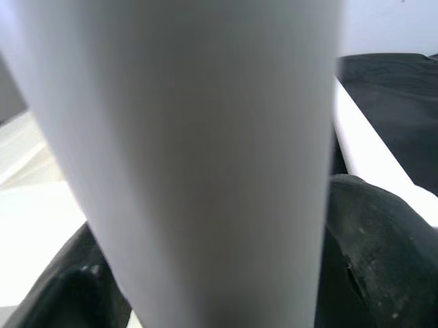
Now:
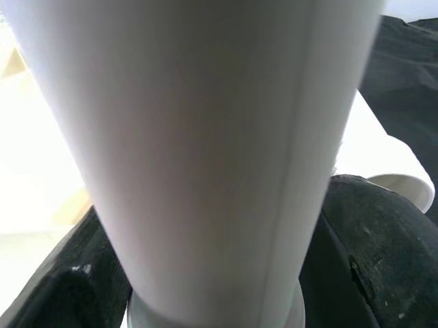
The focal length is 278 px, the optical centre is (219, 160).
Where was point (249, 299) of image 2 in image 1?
out of view
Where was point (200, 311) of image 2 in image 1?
out of view
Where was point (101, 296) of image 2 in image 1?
on the gripper
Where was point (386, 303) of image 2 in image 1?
on the gripper
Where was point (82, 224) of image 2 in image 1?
on the gripper
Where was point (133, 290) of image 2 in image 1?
out of view
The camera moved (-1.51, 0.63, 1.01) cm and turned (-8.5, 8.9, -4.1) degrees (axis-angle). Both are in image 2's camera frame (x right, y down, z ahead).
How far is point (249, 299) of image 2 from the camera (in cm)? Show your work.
Match in image 1: out of view, so can't triangulate
Estimated depth ≈ 5.8 cm
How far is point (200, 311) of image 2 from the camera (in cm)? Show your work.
Match in image 1: out of view, so can't triangulate
Estimated depth ≈ 5.8 cm
